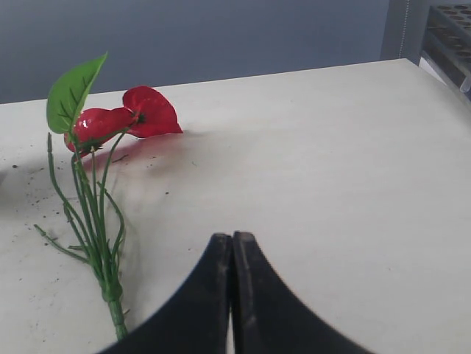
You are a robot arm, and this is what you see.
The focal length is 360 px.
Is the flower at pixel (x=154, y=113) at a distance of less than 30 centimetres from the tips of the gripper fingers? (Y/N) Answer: N
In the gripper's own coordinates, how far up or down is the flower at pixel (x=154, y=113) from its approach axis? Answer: down by 3.8 centimetres
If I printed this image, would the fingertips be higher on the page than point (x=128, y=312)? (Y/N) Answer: Y
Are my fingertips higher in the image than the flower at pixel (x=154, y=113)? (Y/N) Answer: N
